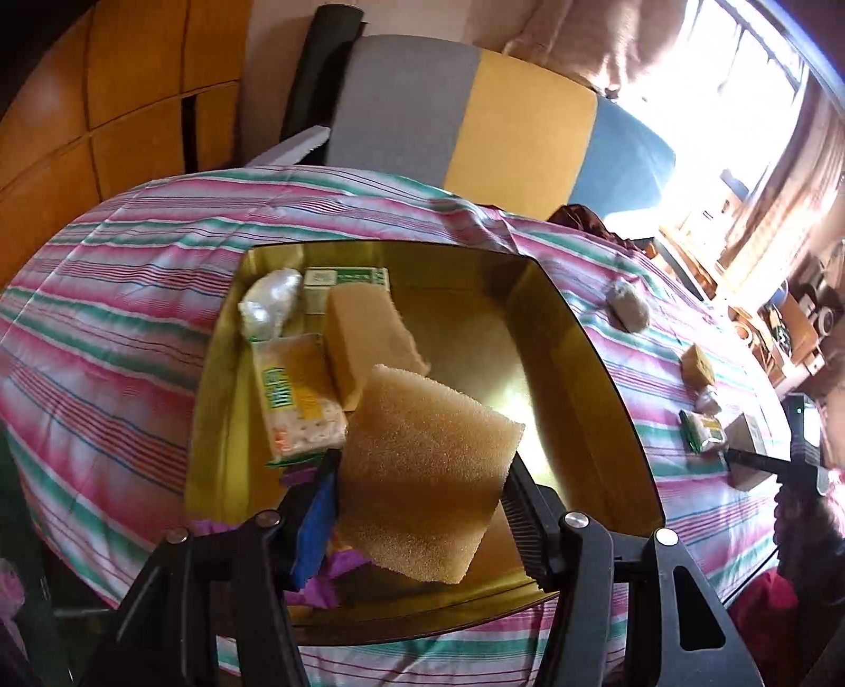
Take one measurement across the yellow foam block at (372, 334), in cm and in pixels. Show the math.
Actual size ≈ 5.6 cm
Opposite edges: (326, 356), (402, 320)
Size in pixels = √((402 - 326)² + (356 - 320)²) = 84 px
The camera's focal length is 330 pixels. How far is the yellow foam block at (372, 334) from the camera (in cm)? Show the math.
Distance = focal length · actual size / size in pixels = 330 · 5.6 / 84 = 22.0 cm
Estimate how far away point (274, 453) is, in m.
0.170
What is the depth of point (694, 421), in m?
0.275
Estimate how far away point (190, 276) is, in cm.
26.9
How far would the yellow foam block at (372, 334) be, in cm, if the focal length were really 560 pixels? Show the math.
Distance = focal length · actual size / size in pixels = 560 · 5.6 / 84 = 37.3 cm
